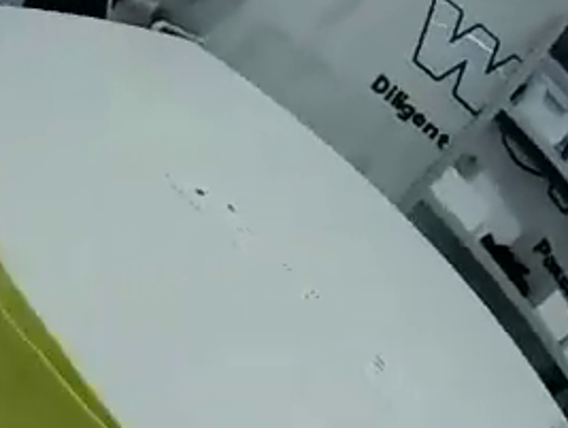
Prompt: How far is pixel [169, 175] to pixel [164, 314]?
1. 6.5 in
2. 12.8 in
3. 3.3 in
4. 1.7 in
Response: 1

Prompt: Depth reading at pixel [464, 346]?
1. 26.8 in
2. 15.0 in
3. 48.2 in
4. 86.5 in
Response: 1

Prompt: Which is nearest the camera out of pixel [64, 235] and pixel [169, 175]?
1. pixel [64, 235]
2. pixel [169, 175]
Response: 1

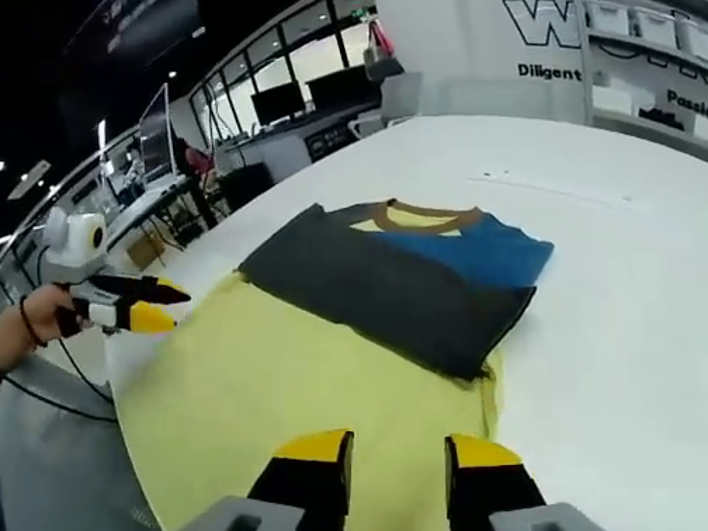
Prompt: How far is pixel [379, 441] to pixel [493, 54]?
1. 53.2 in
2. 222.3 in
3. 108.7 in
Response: 3

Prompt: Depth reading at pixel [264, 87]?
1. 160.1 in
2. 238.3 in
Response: 1

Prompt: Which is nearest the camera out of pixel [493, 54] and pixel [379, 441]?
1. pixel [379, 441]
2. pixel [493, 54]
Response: 1

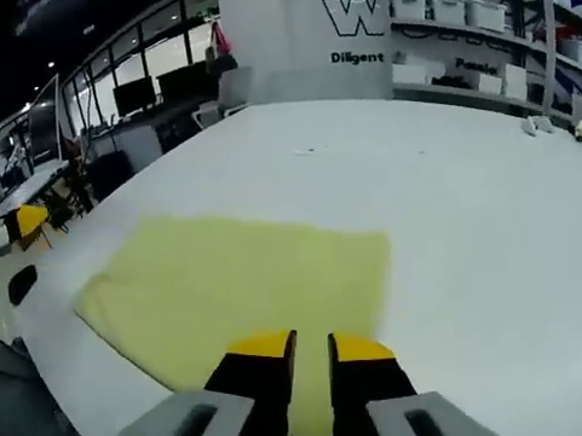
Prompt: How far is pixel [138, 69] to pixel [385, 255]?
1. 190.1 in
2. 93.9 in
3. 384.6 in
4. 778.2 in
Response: 1

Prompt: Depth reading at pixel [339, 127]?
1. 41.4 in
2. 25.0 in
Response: 2

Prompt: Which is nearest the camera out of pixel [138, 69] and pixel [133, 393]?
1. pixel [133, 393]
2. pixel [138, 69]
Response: 1

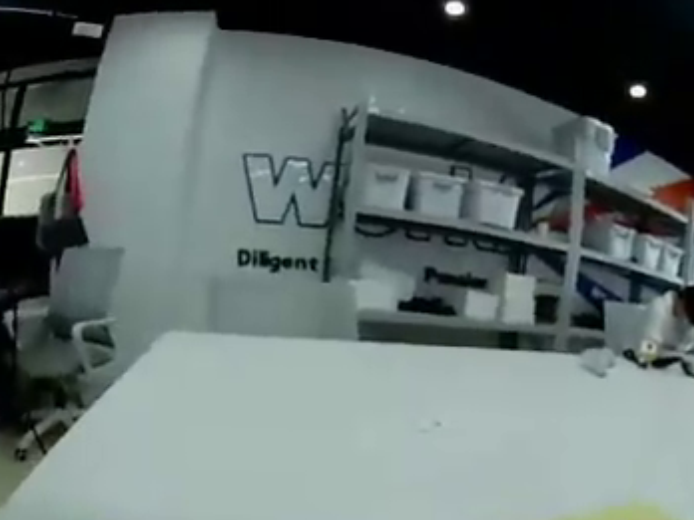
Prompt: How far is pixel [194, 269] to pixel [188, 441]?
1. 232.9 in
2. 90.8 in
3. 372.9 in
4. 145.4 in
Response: 2

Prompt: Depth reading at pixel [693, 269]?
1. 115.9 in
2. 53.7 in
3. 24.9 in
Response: 1

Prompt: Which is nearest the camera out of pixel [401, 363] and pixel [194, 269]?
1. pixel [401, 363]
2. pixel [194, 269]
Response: 1

